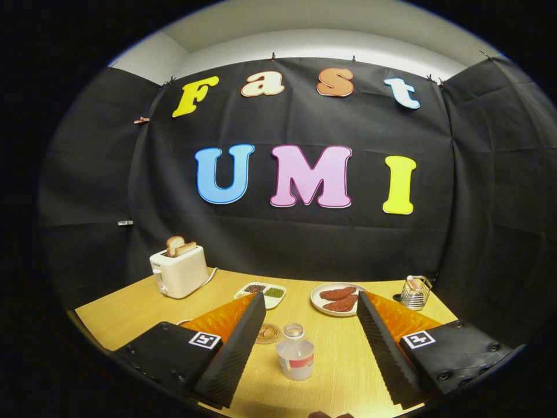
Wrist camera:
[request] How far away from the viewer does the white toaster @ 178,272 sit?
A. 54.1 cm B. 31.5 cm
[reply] A
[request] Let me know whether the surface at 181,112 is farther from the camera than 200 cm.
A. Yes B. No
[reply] B
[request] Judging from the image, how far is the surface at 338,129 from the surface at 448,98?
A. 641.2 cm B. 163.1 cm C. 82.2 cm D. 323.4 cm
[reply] C
